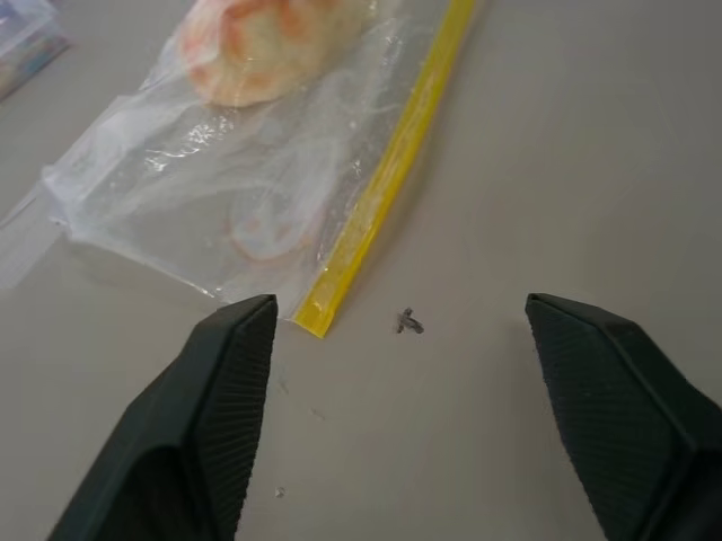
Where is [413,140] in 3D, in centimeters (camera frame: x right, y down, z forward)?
(1.8, -4.9, 16.1)

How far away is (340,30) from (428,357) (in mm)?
154

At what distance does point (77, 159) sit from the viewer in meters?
0.225

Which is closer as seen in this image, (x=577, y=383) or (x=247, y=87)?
(x=577, y=383)

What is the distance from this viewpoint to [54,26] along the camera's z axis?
37.0 centimetres

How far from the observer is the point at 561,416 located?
0.282 feet

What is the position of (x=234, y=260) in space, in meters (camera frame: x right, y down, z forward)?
(-0.045, -0.005, 0.156)

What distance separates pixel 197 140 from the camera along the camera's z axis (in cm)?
19.6

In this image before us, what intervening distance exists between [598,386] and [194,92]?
0.212 meters

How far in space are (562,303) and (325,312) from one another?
6.9 cm

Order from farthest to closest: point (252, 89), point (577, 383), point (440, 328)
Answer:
1. point (252, 89)
2. point (440, 328)
3. point (577, 383)

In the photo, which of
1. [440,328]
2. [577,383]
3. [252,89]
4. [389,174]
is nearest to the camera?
[577,383]

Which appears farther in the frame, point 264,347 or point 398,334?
point 398,334

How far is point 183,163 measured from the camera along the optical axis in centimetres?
19.1

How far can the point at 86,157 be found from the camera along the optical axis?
0.222 metres

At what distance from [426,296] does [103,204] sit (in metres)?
0.153

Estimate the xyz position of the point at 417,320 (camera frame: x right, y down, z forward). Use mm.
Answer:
(16, 13, 126)

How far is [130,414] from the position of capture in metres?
0.062

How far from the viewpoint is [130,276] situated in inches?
6.66

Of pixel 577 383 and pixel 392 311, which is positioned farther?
pixel 392 311

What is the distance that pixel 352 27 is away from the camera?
7.79 inches

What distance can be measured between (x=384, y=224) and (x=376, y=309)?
0.100ft

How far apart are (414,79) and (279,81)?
0.201 ft
